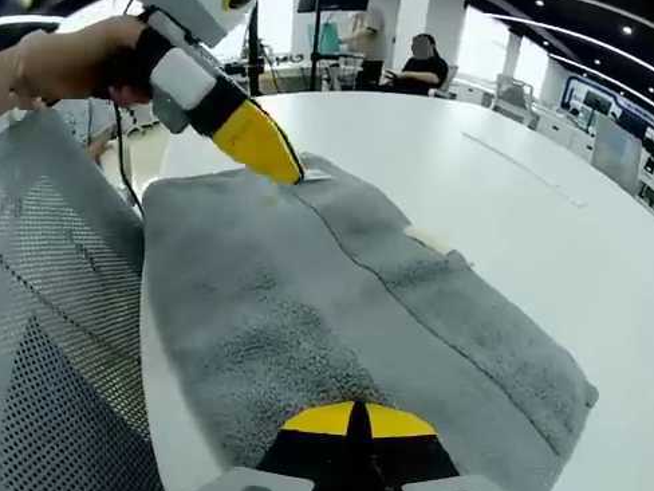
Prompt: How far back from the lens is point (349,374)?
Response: 11.3 centimetres

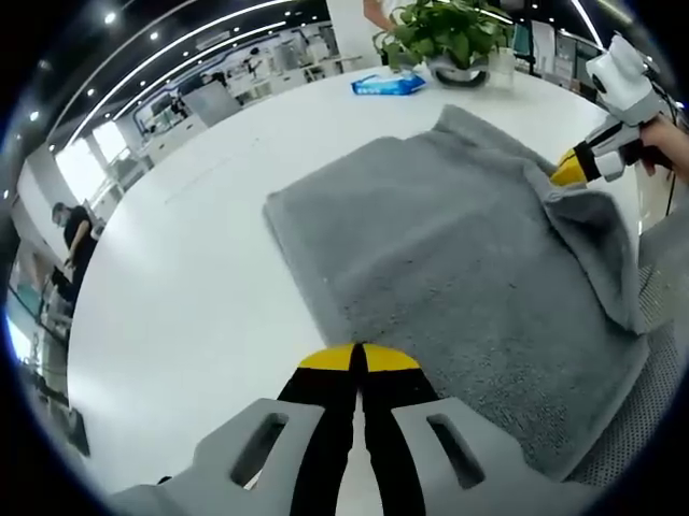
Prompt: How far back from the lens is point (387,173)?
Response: 20.2 centimetres

